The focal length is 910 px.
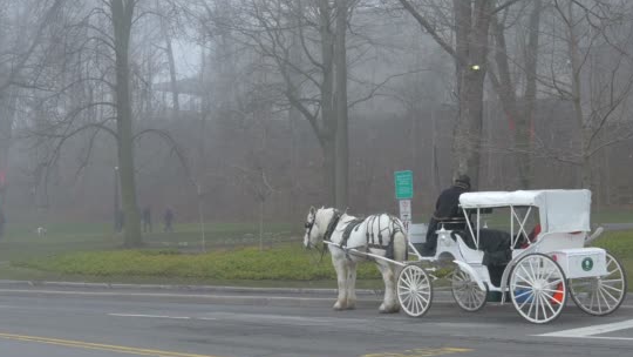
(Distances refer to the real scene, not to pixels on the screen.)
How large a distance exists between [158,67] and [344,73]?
105ft

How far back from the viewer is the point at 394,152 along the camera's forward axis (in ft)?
210

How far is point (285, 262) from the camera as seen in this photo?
24.7 m

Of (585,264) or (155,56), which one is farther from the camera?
(155,56)

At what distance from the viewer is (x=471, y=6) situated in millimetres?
25094

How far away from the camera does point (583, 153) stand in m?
22.4

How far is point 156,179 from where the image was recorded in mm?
71228

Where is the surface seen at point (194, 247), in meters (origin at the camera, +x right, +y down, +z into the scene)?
(-5.23, 2.93, 39.10)

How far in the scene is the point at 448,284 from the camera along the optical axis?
19447mm

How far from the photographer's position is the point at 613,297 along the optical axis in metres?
14.3

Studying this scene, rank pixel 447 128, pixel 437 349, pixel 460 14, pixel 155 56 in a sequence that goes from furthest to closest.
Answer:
1. pixel 155 56
2. pixel 447 128
3. pixel 460 14
4. pixel 437 349

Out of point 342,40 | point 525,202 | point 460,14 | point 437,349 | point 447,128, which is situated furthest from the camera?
point 447,128

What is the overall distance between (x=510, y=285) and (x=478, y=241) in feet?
4.47

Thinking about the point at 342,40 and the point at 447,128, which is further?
the point at 447,128

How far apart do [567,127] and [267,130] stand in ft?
44.3

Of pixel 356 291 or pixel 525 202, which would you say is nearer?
pixel 525 202

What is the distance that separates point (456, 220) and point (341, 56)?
19.4 metres

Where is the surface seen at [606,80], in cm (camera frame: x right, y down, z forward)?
(841, -284, 2641)

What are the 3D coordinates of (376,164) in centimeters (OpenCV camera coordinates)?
(415, -93, 6280)

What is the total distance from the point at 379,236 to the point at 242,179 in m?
24.6

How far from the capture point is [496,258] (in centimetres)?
1463

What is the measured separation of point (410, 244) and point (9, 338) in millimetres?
6949

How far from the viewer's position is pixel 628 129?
25.0 metres
